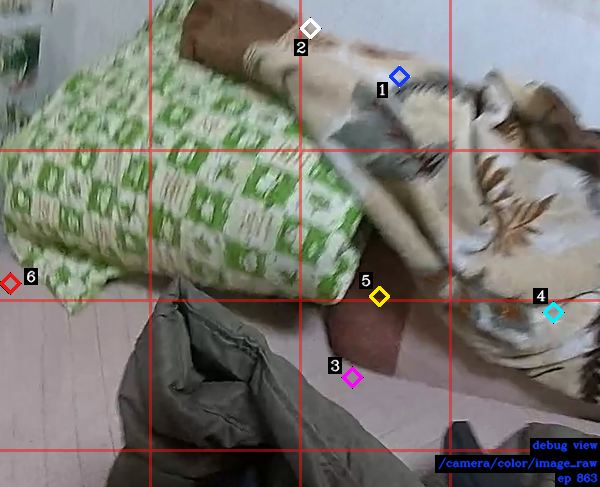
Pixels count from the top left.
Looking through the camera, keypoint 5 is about 19.5 in away.
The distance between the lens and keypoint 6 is 20.7 in.
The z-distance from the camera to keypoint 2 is 22.9 in.
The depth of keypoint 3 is 19.2 in.
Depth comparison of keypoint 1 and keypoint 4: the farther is keypoint 1.
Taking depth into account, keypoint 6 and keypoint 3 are 18.8 in apart.
